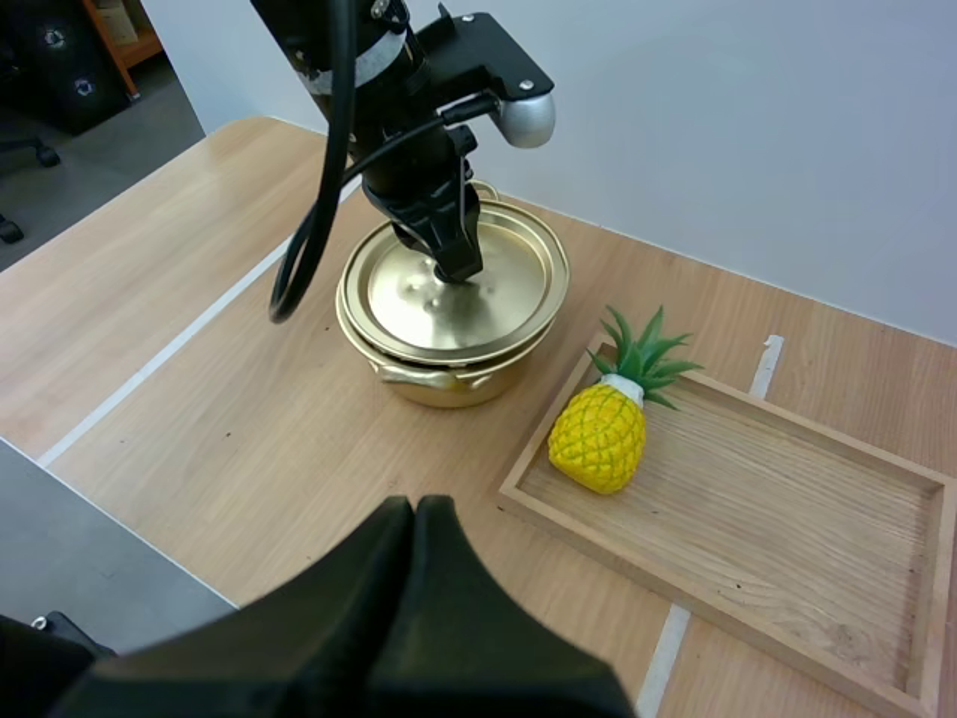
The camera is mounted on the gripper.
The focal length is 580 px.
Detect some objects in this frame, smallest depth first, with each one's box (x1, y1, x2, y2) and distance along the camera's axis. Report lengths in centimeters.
1. gold pot: [336, 301, 552, 408], 35.9 cm
2. yellow toy pineapple: [549, 307, 701, 494], 36.0 cm
3. wooden tray: [499, 356, 957, 718], 36.9 cm

